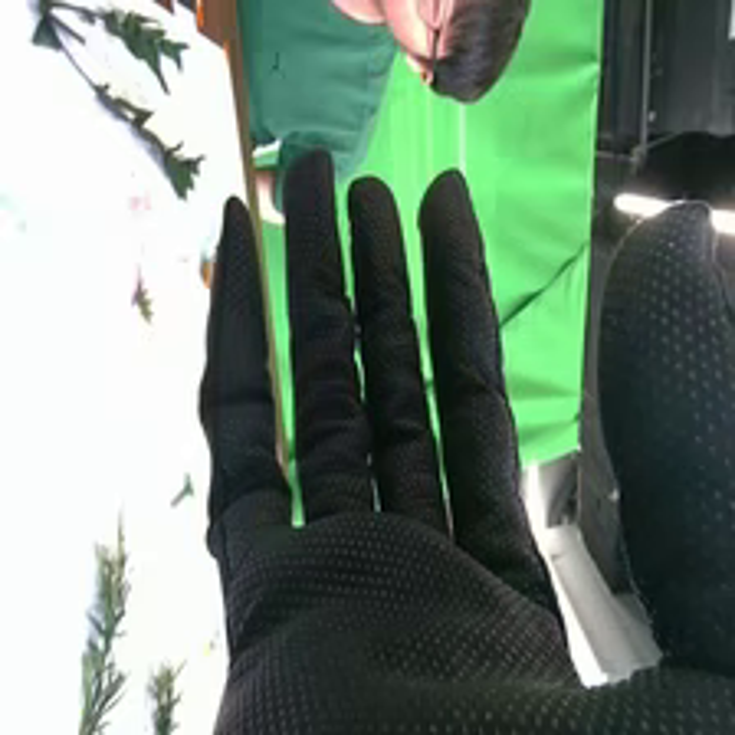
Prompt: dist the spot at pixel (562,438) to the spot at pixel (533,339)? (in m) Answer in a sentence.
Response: As the crow flies, the spot at pixel (562,438) to the spot at pixel (533,339) is 0.30 metres.

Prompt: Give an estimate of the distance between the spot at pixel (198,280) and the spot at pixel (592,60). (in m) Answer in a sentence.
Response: Measured point to point, the spot at pixel (198,280) and the spot at pixel (592,60) are 1.62 metres apart.

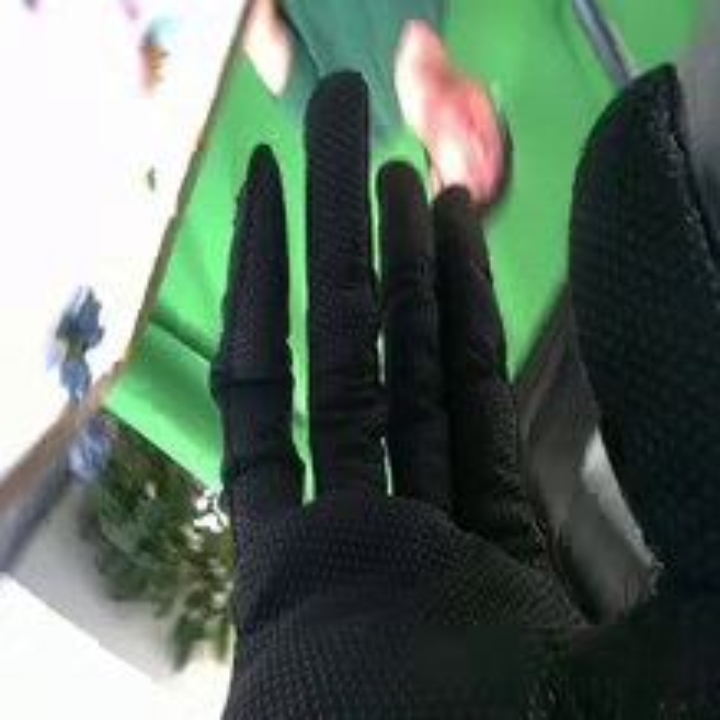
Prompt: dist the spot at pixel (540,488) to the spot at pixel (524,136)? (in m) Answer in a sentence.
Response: As the crow flies, the spot at pixel (540,488) to the spot at pixel (524,136) is 1.98 metres.

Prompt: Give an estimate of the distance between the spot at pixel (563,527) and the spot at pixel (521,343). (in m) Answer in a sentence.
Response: Measured point to point, the spot at pixel (563,527) and the spot at pixel (521,343) are 1.40 metres apart.

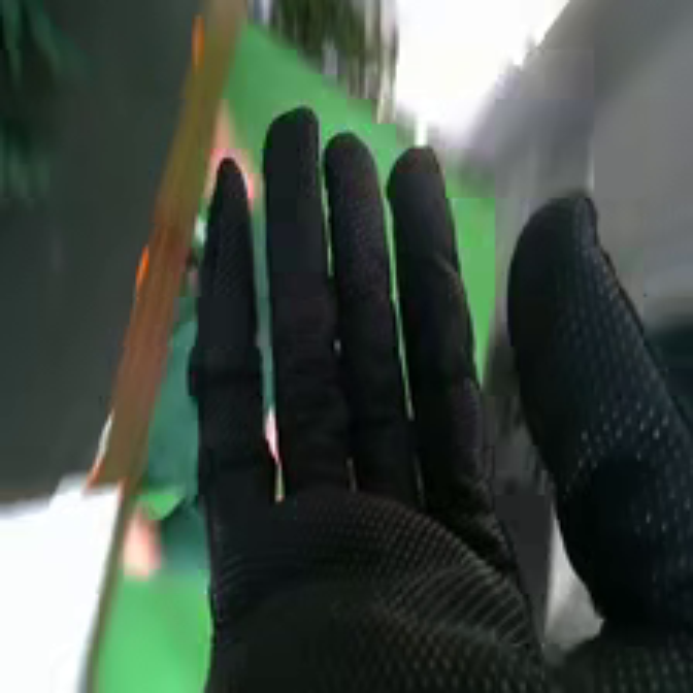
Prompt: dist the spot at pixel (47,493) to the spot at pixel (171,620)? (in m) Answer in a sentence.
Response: As the crow flies, the spot at pixel (47,493) to the spot at pixel (171,620) is 0.98 metres.

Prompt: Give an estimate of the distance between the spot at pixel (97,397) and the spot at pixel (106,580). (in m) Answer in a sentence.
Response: Measured point to point, the spot at pixel (97,397) and the spot at pixel (106,580) are 0.12 metres apart.

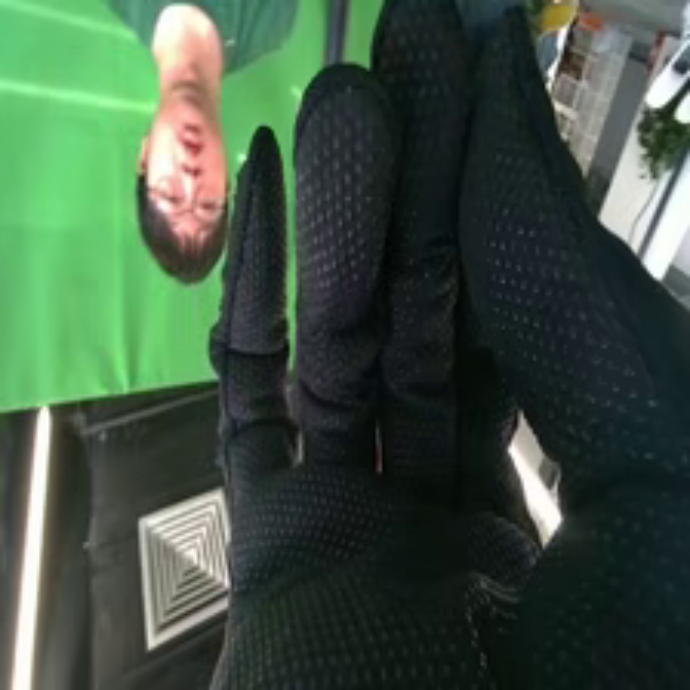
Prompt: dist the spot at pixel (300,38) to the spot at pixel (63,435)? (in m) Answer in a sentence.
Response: As the crow flies, the spot at pixel (300,38) to the spot at pixel (63,435) is 2.70 metres.

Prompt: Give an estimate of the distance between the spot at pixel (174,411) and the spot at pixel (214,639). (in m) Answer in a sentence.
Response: Measured point to point, the spot at pixel (174,411) and the spot at pixel (214,639) are 1.26 metres apart.

